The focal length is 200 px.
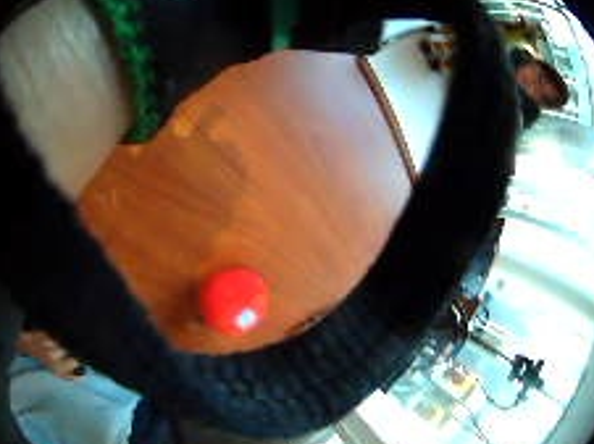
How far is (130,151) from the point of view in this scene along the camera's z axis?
16.0cm

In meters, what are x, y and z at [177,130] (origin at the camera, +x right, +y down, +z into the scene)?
(-0.125, -0.100, 0.180)

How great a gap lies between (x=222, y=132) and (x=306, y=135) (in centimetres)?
10.9

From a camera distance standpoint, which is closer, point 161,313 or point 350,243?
point 161,313

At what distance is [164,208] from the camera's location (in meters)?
0.190

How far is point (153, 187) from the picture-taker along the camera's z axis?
0.180 m

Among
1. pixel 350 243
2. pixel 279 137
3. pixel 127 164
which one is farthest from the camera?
pixel 350 243

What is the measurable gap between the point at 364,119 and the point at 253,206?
0.749 ft

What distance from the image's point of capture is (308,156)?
0.264 meters

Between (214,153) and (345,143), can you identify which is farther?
(345,143)

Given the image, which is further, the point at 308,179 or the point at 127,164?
the point at 308,179

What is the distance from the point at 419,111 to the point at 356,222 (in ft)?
0.913

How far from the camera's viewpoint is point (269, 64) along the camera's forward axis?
0.209 m

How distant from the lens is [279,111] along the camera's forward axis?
0.757 feet

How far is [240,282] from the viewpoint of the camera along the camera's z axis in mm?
217

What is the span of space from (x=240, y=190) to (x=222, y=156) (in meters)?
0.045

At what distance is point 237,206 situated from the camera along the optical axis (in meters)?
0.231

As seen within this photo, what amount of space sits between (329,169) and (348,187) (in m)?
0.047

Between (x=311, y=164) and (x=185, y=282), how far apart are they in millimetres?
224

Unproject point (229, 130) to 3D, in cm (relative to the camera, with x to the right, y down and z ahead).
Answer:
(-7.4, -10.5, 20.8)

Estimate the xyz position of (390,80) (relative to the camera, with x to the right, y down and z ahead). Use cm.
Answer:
(16.5, -25.5, 29.0)

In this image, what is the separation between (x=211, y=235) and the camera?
222mm

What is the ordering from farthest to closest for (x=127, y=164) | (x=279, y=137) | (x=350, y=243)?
(x=350, y=243) > (x=279, y=137) > (x=127, y=164)
